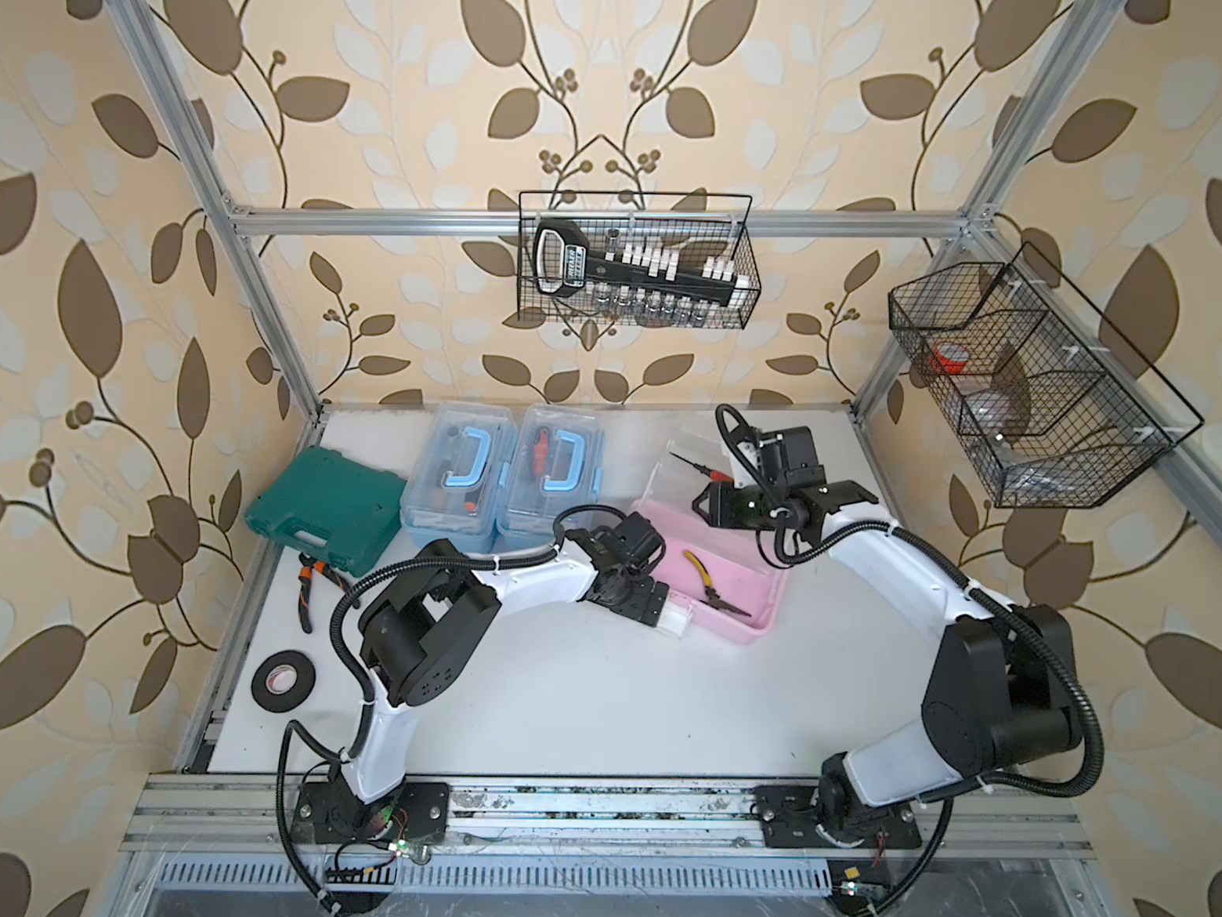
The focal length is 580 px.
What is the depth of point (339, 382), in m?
1.220
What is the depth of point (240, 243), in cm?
95.1
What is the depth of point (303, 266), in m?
1.019
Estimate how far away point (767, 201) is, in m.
0.920
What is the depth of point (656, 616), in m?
0.834
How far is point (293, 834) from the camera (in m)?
0.734
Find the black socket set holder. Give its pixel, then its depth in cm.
(564, 266), 88.0 cm
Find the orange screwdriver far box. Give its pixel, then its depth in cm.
(540, 451), 105.5 cm
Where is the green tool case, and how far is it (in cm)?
(345, 511), 100.4 cm
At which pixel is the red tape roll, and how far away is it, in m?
(946, 357), 0.821 m
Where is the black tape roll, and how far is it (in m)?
(302, 689), 0.850 m
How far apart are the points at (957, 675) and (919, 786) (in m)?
0.183
